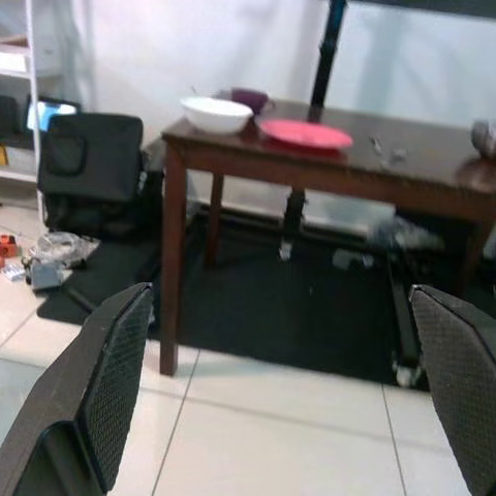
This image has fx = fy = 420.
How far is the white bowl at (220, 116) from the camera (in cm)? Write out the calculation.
Real size: about 13.4 cm
Edge pixels: (183, 111), (248, 121)
Apparent size = sqrt((248 - 183)^2 + (121 - 111)^2) = 66 px
Distance = focal length * real size / apparent size = 420 * 13.4 / 66 = 85.3 cm
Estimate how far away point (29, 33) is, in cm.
146.7
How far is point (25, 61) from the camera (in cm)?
154.5
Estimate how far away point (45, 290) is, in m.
1.35
